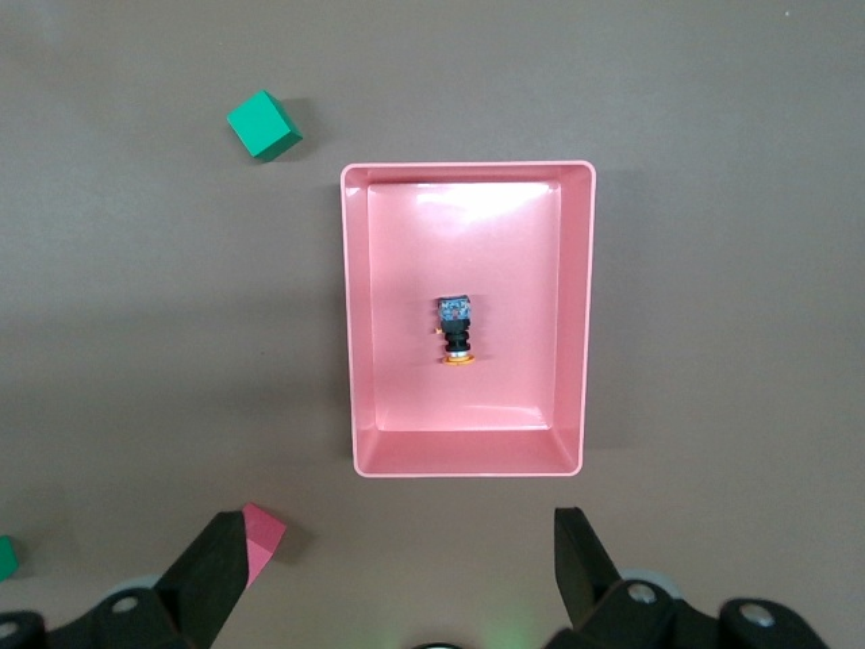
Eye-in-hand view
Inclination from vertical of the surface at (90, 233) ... 90 degrees
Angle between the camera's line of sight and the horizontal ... 78 degrees
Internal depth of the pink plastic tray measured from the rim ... 3.6 inches
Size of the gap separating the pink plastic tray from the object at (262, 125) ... 2.8 inches
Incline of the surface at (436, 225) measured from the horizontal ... 1 degree
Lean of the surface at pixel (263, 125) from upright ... 89 degrees
